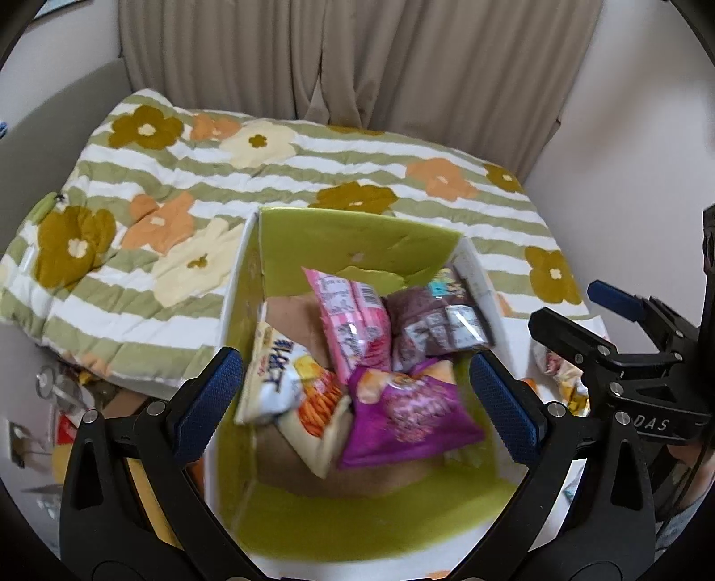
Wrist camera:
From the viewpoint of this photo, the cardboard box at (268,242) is 28.4 cm away.
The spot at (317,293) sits 26.9 cm from the camera.
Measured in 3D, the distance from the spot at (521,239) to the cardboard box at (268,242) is 89.8 cm.
